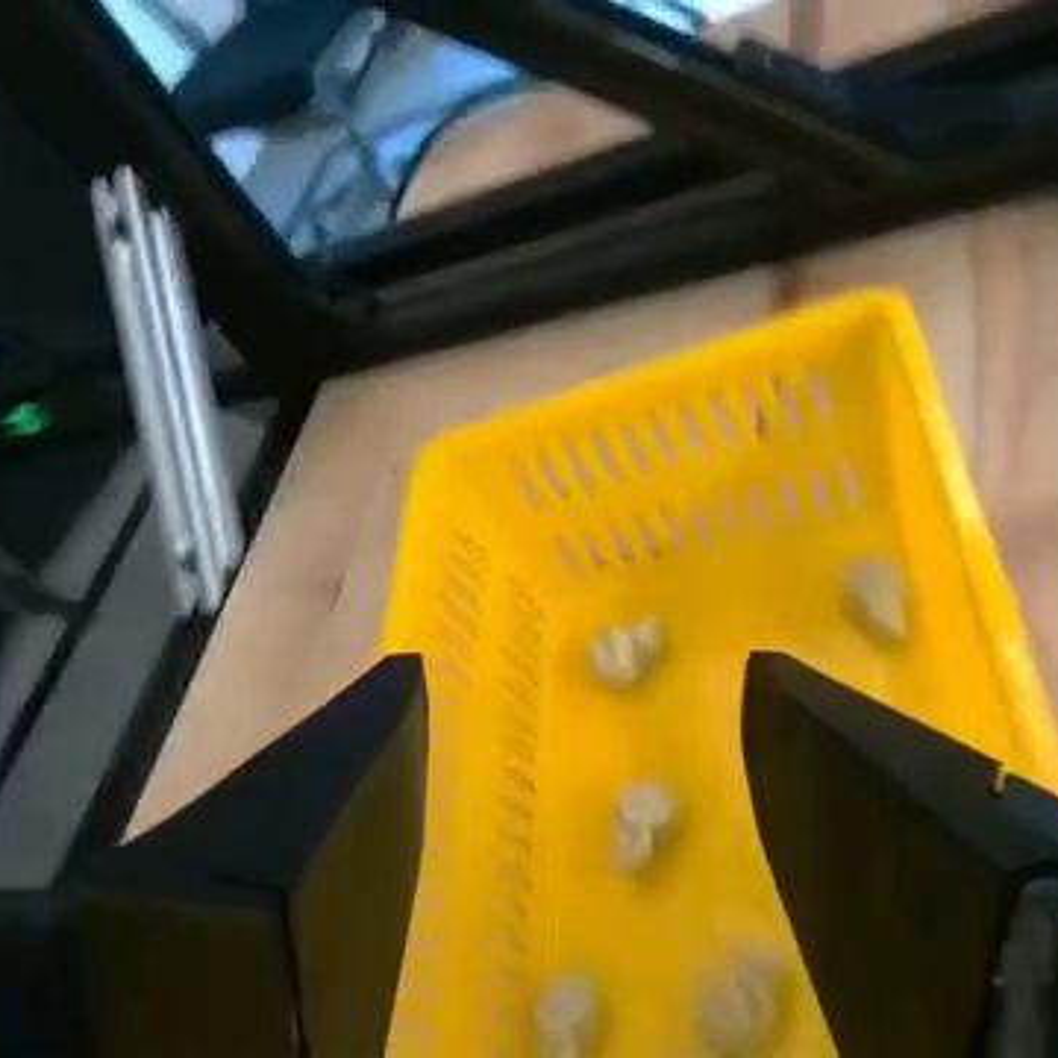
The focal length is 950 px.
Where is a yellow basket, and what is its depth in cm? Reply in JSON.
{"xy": [677, 495], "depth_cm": 22.9}
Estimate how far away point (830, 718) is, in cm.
8.5
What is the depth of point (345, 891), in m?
0.07
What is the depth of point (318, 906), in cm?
6.4
